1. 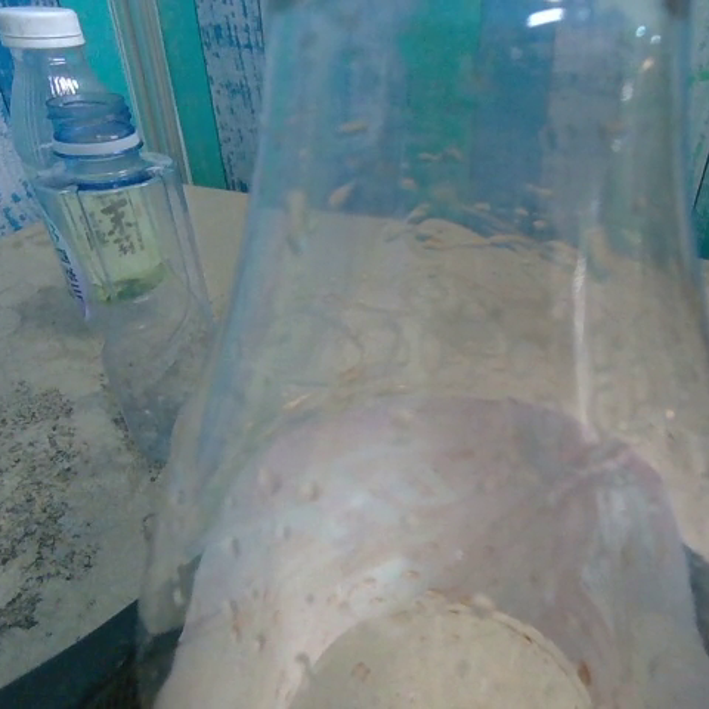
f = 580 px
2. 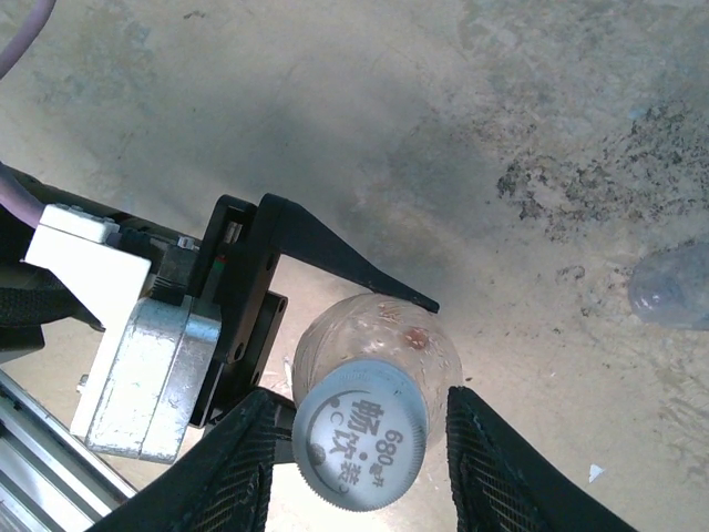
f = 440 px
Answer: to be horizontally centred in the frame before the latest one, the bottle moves right.
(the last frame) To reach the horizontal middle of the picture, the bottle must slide left.
